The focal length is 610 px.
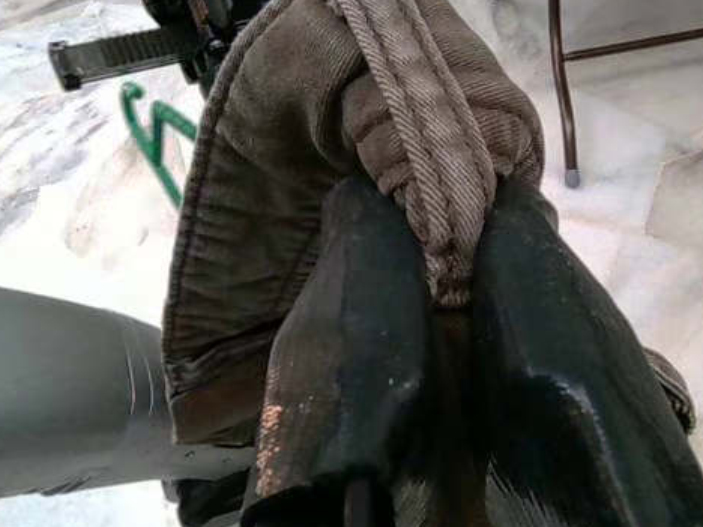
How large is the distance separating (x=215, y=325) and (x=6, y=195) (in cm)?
132.0

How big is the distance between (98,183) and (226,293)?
1.215 metres

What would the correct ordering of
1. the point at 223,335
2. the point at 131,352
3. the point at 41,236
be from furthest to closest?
the point at 41,236, the point at 131,352, the point at 223,335

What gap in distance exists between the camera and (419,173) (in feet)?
0.226

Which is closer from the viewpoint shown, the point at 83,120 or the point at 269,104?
the point at 269,104

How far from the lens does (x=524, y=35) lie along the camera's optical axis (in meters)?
1.241

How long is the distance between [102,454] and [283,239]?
0.682 ft

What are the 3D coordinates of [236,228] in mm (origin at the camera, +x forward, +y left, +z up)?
(120, 22, 7)

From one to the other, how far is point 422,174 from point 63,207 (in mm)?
1283

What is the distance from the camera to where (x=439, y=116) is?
73 mm

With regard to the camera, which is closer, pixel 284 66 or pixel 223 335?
pixel 284 66

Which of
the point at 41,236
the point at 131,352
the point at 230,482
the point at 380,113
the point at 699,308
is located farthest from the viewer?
the point at 41,236

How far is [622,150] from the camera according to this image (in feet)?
3.331

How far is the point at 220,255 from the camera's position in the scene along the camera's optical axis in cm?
12.5

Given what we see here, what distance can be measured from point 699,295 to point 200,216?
3.021 feet

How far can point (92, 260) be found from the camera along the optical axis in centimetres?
112.9

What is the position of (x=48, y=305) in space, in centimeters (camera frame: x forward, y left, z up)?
(27.2, 12.9, -1.8)

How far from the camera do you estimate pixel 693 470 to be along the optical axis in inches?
2.68

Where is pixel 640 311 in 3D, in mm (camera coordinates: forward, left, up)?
(866, -427, -72)

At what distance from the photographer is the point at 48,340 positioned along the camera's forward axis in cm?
25.9

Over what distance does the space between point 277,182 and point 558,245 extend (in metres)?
0.059

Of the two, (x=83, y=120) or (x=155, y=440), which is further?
(x=83, y=120)

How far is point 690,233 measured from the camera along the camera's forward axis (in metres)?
0.908
